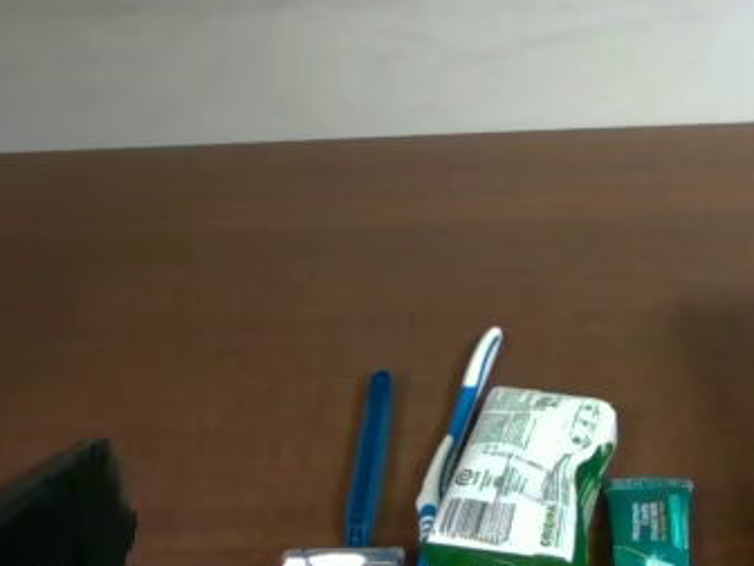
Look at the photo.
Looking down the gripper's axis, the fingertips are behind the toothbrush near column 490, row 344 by 23.6 cm.
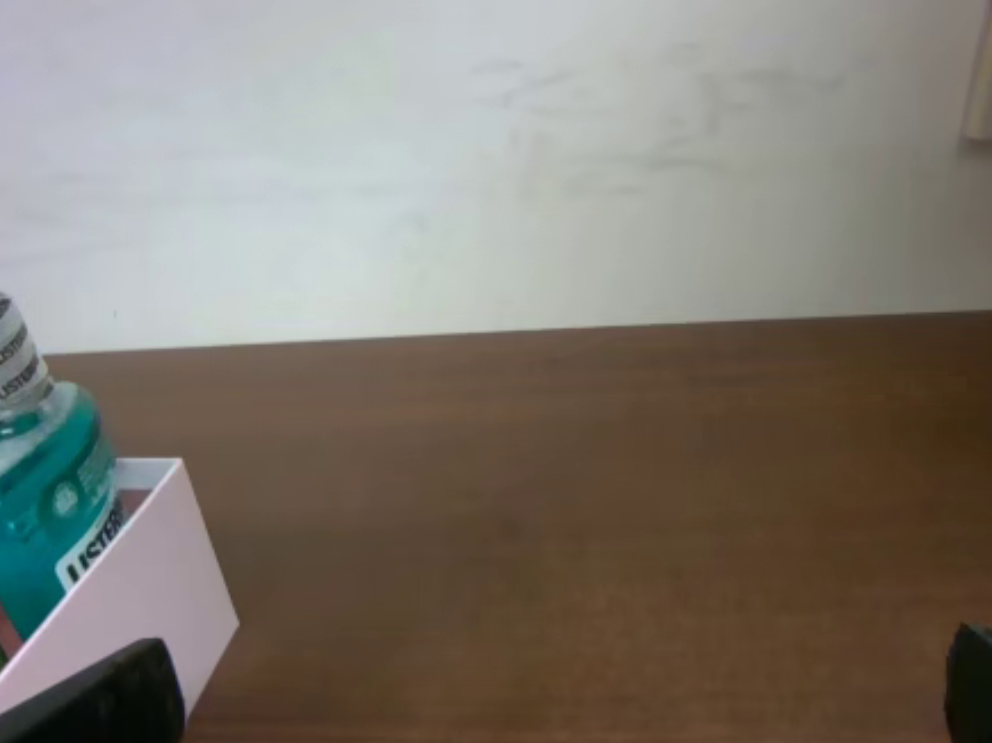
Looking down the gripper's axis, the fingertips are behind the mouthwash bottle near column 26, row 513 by 11.7 cm.
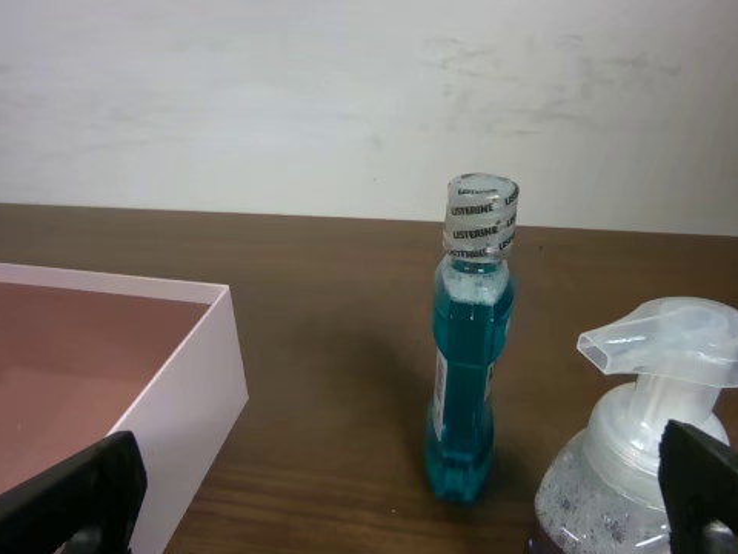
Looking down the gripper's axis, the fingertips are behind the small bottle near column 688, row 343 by 4.6 cm.
